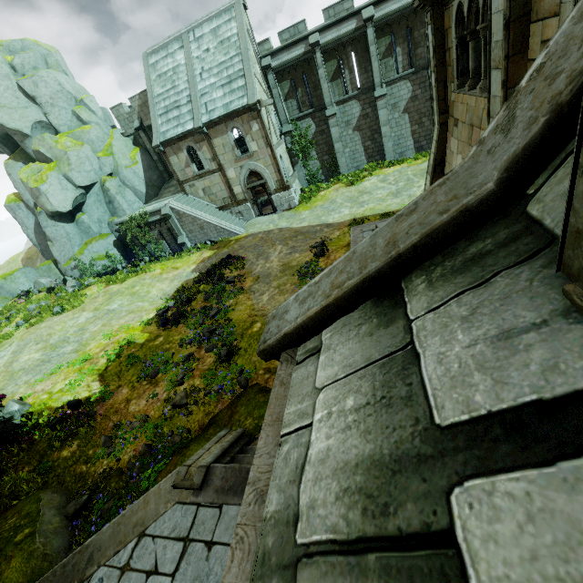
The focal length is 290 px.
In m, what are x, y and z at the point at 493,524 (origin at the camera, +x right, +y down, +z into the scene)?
(0.60, 0.69, 0.86)

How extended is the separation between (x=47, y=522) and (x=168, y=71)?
26515 millimetres

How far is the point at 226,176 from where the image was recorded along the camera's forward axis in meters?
22.6

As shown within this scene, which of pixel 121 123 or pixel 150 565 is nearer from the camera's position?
pixel 150 565

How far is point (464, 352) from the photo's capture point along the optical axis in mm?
1305

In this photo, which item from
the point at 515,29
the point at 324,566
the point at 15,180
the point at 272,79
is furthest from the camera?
the point at 15,180

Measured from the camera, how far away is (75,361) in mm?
13117

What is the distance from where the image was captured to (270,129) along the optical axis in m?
21.0

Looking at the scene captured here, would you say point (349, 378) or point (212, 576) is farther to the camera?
point (212, 576)

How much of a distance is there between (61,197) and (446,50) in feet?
87.9

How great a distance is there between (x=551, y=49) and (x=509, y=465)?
209 centimetres

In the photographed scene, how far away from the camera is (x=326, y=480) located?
1.44 metres

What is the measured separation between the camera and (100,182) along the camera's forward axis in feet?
81.4

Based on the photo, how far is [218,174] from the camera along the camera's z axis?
896 inches

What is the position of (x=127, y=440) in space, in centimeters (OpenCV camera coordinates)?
(-510, 465, 909)

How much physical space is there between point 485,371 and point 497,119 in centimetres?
161

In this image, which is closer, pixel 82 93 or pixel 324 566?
pixel 324 566

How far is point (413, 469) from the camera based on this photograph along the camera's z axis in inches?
45.6

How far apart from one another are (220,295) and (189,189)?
13186 millimetres

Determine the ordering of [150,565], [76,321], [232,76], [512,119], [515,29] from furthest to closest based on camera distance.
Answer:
1. [232,76]
2. [76,321]
3. [150,565]
4. [515,29]
5. [512,119]

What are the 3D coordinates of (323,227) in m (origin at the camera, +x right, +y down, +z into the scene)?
(2.03, -4.02, 18.27)

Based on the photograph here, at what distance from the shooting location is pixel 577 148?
0.96 metres

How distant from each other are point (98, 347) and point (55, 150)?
18.9 meters
